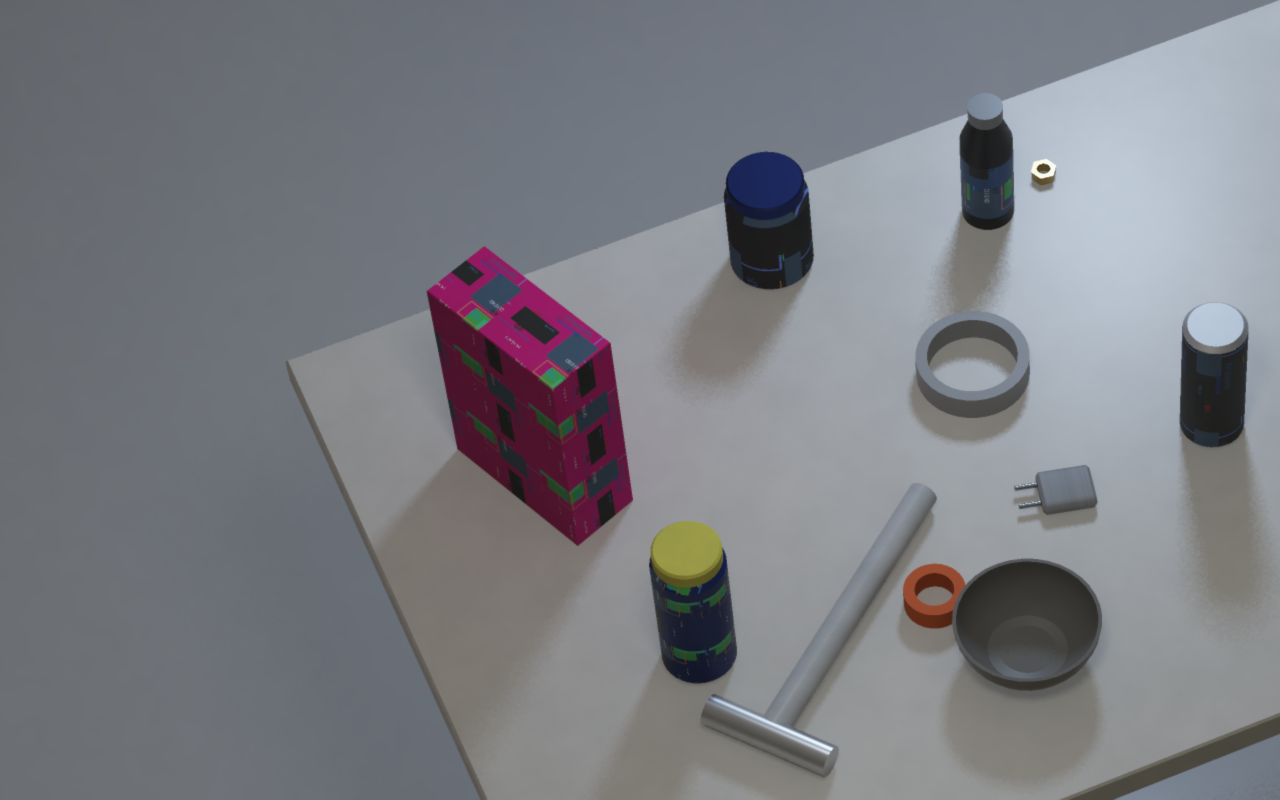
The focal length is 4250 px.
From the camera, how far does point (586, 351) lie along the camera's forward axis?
335.6 cm

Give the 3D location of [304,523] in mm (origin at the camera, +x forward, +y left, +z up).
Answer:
(4531, 357, -132)

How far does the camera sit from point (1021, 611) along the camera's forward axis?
11.215 feet

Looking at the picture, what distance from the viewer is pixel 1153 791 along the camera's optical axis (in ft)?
13.907

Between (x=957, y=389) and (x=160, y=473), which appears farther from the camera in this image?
(x=160, y=473)

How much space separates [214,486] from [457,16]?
2.334ft

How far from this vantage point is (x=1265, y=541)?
11.315 feet

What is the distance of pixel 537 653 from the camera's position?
135.49 inches

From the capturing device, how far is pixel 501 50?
16.158 ft

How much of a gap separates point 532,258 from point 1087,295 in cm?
121.9

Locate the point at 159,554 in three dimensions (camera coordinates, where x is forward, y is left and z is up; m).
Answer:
(4.522, 0.511, -0.164)

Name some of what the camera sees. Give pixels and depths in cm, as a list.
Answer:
- jar (768, 220): 358.0 cm

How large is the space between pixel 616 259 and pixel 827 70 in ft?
4.022

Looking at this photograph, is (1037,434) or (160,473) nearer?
(1037,434)

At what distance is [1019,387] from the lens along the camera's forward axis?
11.638 feet

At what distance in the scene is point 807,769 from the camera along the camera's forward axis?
334.1cm

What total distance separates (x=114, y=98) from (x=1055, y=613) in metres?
1.861

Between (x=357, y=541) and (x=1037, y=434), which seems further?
(x=357, y=541)
